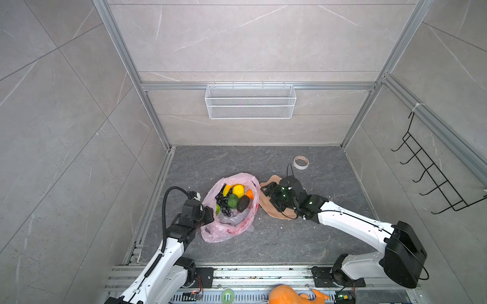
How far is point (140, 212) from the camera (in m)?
0.990
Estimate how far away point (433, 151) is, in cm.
68.4
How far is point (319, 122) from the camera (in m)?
1.125
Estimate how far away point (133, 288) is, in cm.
43.4
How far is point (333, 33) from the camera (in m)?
0.773
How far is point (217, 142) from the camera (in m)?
1.257
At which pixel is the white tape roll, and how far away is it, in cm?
(297, 166), 110.9 cm
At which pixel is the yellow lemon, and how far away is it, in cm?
(239, 189), 95.5 cm
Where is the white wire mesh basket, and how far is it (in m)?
(275, 105), 0.893 m
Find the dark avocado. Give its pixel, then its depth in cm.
(243, 202), 92.2 cm
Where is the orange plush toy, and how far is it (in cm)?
(280, 294), 65.1 cm
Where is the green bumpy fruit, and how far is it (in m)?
(233, 200), 0.913 m
